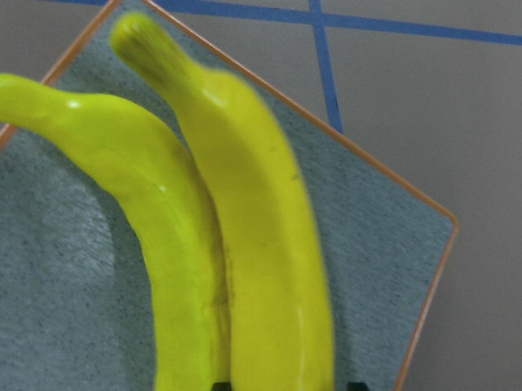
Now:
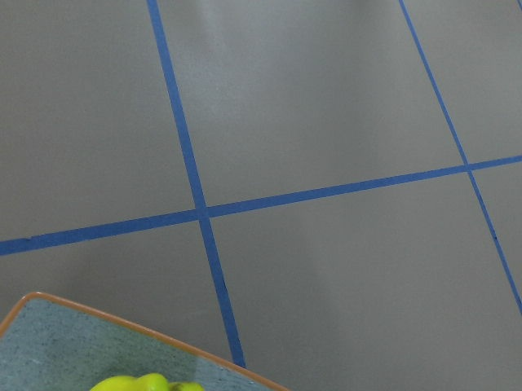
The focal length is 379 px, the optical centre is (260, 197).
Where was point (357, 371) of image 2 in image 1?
[471, 237]
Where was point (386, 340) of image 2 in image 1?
[505, 213]
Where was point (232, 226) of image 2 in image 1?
[349, 41]
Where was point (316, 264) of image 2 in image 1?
[437, 109]
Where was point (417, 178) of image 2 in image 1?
out of view
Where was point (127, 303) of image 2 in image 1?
hidden
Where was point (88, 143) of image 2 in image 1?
out of view
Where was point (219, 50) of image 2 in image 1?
out of view
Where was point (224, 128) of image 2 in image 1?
out of view
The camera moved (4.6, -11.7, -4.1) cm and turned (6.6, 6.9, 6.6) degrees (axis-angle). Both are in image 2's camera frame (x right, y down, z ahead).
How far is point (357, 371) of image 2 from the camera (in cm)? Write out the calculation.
Same point in image 1: (471, 237)
Lens distortion: small
Without the rotation = (471, 237) rotated by (-6.6, -6.9, -6.6) degrees = (423, 257)
Shift in y = 257 − 371 = -114 px
Pixels from centre = 257 − 197 = 60 px
Depth = (focal length × move down − pixels from centre × move ahead) / shift = (379 × (-11.7) − 60 × (-4.1)) / (-114) = (-4434.3 − (-246)) / (-114) = -4188.3 / (-114) = 36.7 cm
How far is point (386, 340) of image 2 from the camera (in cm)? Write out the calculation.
Same point in image 1: (505, 213)
Lens distortion: small
Without the rotation = (505, 213) rotated by (-6.6, -6.9, -6.6) degrees = (449, 230)
Shift in y = 230 − 340 = -110 px
Pixels from centre = 230 − 197 = 33 px
Depth = (focal length × move down − pixels from centre × move ahead) / shift = (379 × (-11.7) − 33 × (-4.1)) / (-110) = (-4434.3 − (-135.3)) / (-110) = -4299 / (-110) = 39.1 cm
